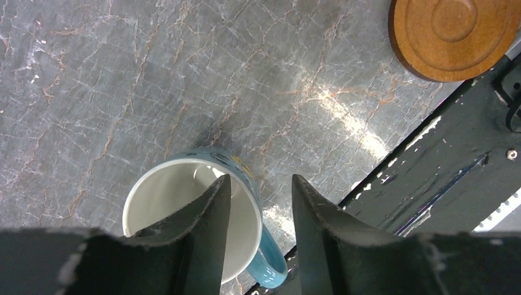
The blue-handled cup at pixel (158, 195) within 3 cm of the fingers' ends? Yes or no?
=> No
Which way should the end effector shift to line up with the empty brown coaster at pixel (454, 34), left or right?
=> Right
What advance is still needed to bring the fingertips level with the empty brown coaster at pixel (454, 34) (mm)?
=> 143 mm
